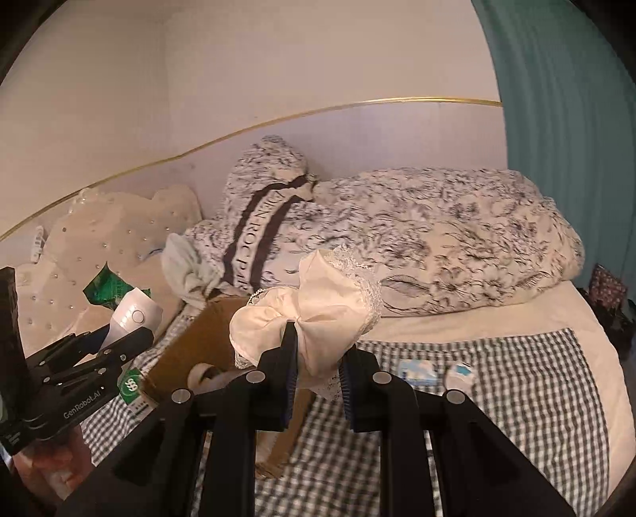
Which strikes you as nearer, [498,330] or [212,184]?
[498,330]

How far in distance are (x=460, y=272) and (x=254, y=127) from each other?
129.6cm

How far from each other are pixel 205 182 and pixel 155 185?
371 millimetres

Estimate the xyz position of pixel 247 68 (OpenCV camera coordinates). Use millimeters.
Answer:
(-407, -1165, 1041)

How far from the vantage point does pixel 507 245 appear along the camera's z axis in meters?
0.475

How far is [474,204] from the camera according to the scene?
23.98 inches

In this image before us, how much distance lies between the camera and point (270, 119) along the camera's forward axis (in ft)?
3.851

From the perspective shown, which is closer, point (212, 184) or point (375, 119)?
point (375, 119)

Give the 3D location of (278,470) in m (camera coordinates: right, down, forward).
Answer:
(-0.055, 0.280, 0.251)

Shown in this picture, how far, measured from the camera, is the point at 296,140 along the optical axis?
1181 millimetres

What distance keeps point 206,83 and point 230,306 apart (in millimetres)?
1568

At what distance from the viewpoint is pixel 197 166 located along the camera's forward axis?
58.91 inches

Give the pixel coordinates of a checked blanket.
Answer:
(516,382)

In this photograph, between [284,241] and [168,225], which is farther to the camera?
[168,225]

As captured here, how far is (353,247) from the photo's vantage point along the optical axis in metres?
0.564

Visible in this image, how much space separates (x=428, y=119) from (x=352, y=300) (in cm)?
116.8

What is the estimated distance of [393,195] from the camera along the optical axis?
672mm

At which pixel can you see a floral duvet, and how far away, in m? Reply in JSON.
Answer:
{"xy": [458, 239], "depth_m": 0.530}

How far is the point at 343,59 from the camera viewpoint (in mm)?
881
